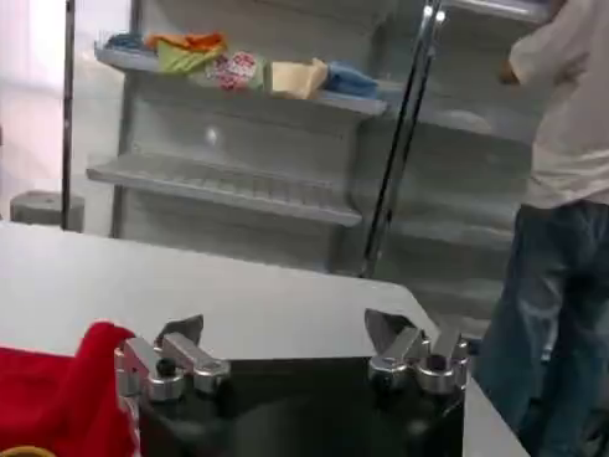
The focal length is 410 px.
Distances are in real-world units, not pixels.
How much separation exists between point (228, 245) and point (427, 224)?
2.667 ft

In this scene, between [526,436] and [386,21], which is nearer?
[526,436]

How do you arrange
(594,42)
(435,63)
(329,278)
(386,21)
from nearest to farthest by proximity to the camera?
(329,278) < (594,42) < (435,63) < (386,21)

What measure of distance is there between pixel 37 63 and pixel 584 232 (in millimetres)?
2082

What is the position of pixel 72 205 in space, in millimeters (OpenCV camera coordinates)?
(-724, -72, 1231)

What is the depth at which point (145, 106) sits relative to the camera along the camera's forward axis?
1573mm

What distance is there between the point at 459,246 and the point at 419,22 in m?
0.706

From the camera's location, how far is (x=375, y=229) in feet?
4.157

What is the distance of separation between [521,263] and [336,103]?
2.246 ft

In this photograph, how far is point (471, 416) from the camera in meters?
0.405

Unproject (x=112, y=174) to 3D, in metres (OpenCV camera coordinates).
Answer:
(-0.618, -0.173, 1.279)

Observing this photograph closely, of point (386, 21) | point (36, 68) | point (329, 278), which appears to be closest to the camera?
point (329, 278)

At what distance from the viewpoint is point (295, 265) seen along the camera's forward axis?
1.758 metres

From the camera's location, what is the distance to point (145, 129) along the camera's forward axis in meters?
1.601

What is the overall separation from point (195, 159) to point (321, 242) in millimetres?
620

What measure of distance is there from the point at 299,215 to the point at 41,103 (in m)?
1.325

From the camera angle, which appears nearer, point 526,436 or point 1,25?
point 526,436

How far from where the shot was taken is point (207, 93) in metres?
1.568

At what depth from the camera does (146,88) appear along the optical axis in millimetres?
1553

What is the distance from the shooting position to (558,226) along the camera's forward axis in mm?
1028

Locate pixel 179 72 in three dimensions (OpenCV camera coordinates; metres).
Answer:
(-0.371, -0.458, 1.194)

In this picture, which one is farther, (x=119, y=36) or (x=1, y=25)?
(x=1, y=25)

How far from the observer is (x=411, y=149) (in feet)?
4.143
